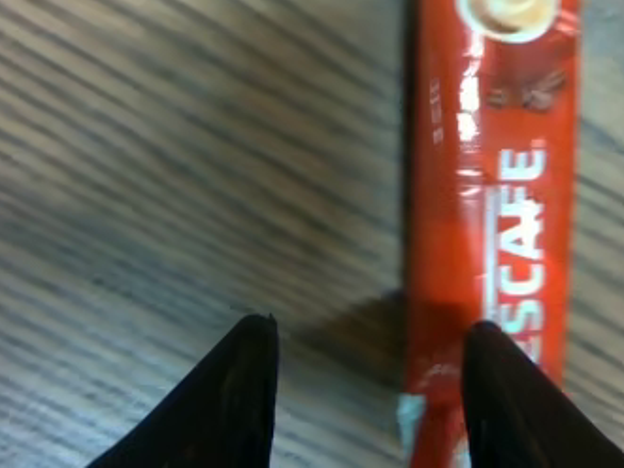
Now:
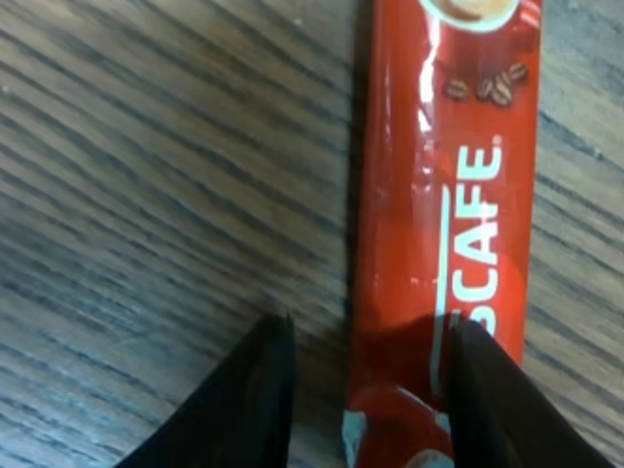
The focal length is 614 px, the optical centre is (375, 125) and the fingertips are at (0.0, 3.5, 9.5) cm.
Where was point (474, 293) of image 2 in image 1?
[519, 287]
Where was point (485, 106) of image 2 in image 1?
[525, 112]
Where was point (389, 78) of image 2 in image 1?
[435, 87]
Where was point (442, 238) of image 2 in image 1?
[487, 235]
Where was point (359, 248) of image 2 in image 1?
[411, 244]
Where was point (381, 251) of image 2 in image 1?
[431, 248]
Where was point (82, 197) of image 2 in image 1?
[159, 202]
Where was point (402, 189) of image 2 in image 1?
[449, 190]
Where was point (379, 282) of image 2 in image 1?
[430, 276]
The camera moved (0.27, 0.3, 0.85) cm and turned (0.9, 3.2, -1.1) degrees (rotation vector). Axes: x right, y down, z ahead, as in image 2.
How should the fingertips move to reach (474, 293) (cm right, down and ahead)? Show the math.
In image 1: (519, 287)
Lens distortion: small
With the camera's turn undone = (519, 287) rotated by (-0.9, -3.2, 1.1) degrees = (481, 298)
Shift in x = 481 - 474 = 7 px, too small to triangulate
Estimated depth ≈ 9.3 cm
Right of the camera = (x - centre x) * depth / focal length = (474 - 375) * 9.3 / 614 = 1.5 cm
Down from the camera = (y - centre y) * depth / focal length = (293 - 125) * 9.3 / 614 = 2.5 cm
Offset = (right, down, depth) - fingertips = (1.5, 2.5, 9.3) - (0.0, 3.5, 9.5) = (1.5, -1.0, -0.2) cm
Between the fingers? yes
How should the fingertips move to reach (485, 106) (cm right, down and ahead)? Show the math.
In image 1: (525, 112)
Lens distortion: small
With the camera's turn undone = (525, 112) rotated by (-0.9, -3.2, 1.1) degrees = (489, 124)
Shift in y = 124 - 106 = 18 px
Pixels from centre = 124 - 125 = -1 px
Depth = (focal length * move down - pixels from centre * move ahead) / shift = (614 * 0.3 - (-1) * 0.85) / 18 = (184.2 - (-0.85)) / 18 = 185.05 / 18 = 10.3 cm
Right of the camera = (x - centre x) * depth / focal length = (485 - 375) * 10.3 / 614 = 1.8 cm
Down from the camera = (y - centre y) * depth / focal length = (106 - 125) * 10.3 / 614 = -0.3 cm
Offset = (right, down, depth) - fingertips = (1.8, -0.3, 10.3) - (0.0, 3.5, 9.5) = (1.8, -3.8, 0.8) cm
Between the fingers? no
